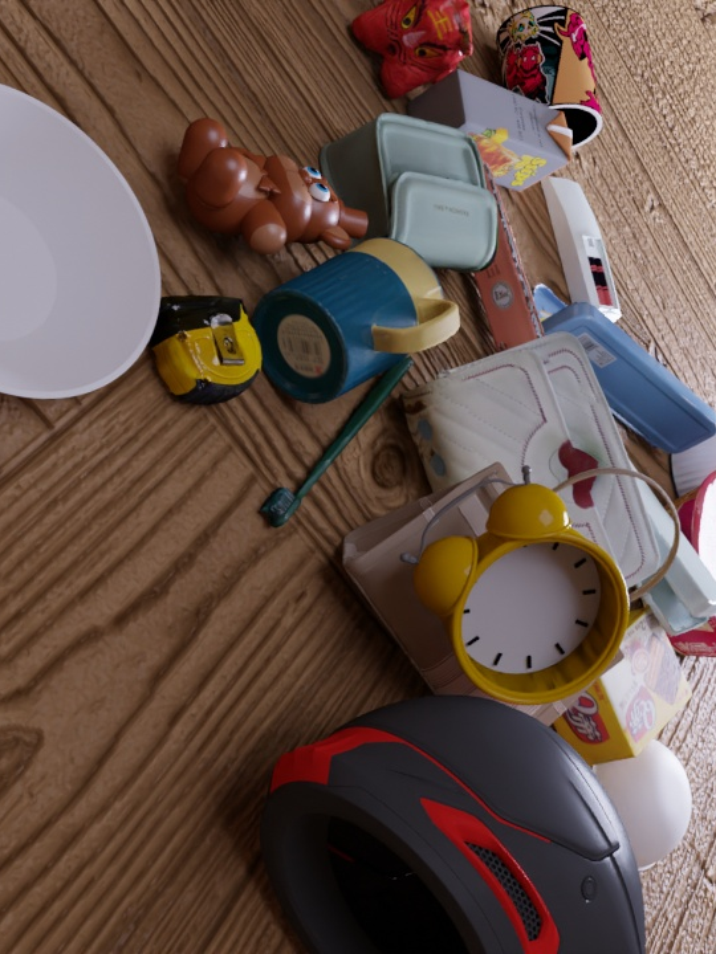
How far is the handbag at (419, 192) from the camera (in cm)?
90.4
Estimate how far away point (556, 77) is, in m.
1.06
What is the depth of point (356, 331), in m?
0.75
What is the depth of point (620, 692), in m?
0.91
